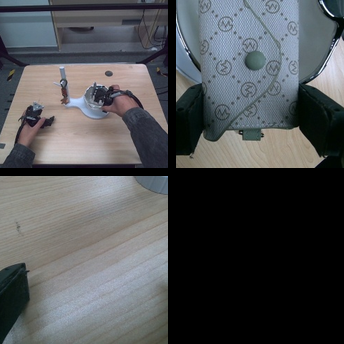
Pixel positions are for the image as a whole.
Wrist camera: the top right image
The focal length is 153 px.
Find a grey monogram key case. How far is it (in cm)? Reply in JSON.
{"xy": [249, 59], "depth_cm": 8.1}
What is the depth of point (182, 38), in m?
0.107
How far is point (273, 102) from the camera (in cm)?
8.6
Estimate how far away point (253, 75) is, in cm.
8.4
